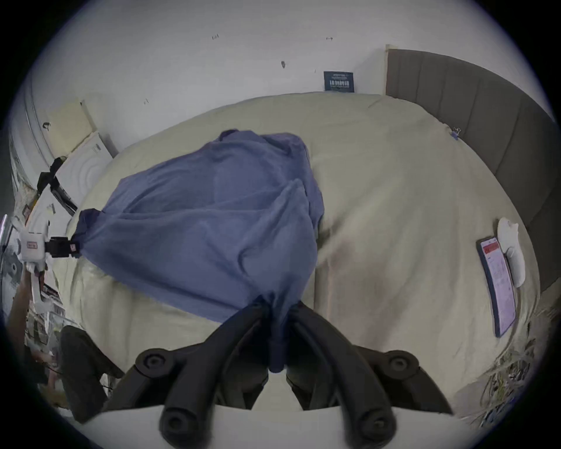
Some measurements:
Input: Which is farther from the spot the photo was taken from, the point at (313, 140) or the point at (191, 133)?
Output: point at (191, 133)
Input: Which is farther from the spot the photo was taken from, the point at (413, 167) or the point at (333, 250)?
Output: point at (413, 167)
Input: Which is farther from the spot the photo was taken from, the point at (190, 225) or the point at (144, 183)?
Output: point at (144, 183)
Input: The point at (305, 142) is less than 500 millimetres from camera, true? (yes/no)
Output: yes
